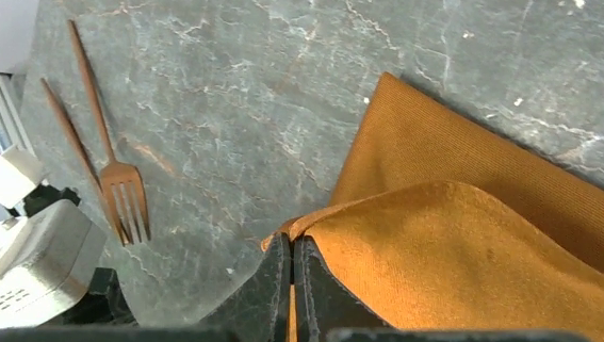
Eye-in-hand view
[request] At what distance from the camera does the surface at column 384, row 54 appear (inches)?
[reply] Roughly 7.4 in
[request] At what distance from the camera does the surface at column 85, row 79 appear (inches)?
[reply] Roughly 14.9 in
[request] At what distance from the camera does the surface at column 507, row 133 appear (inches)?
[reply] Roughly 6.1 in
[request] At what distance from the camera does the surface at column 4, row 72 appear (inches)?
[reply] Roughly 22.6 in
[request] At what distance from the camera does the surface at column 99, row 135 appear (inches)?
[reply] Roughly 14.9 in
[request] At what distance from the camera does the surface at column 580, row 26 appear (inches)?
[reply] Roughly 5.5 in
